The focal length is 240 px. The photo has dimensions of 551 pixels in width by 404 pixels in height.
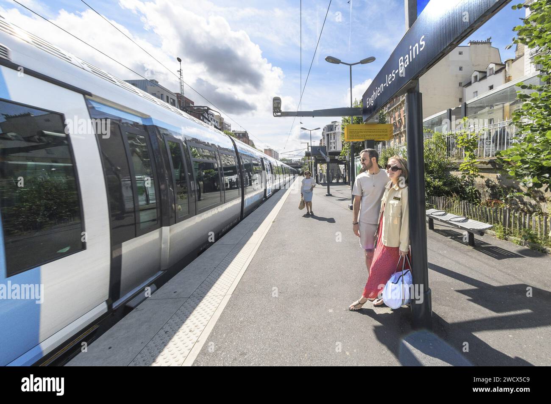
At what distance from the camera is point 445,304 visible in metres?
3.10

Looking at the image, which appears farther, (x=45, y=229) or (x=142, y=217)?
(x=142, y=217)

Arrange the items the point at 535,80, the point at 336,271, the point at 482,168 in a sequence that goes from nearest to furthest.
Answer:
the point at 336,271, the point at 482,168, the point at 535,80

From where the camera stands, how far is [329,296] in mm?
3387

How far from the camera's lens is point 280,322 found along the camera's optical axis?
2773 mm

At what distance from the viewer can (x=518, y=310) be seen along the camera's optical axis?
2.89 meters

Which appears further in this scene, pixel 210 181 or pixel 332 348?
pixel 210 181

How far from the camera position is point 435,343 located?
2383 mm

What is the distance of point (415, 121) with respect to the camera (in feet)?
8.30

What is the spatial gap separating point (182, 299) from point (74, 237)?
149 centimetres

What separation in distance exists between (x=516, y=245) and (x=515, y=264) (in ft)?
4.25

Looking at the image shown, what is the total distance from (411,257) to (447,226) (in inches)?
222

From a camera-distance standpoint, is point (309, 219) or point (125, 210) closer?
point (125, 210)

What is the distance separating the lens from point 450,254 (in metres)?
4.89

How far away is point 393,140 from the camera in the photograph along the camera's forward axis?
4422cm

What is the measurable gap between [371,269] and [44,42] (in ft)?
14.1

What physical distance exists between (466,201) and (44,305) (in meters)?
9.46

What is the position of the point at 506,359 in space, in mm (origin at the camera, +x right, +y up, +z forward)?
(2025, -1382, 2139)

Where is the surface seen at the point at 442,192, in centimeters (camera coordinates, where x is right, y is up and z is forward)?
(615, 37, 897)

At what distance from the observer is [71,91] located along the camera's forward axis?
245cm

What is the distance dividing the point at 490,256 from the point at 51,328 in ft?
21.5

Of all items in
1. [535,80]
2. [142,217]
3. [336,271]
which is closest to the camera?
[142,217]

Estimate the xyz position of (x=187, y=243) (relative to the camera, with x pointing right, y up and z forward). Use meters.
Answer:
(-1.69, -0.80, 4.67)
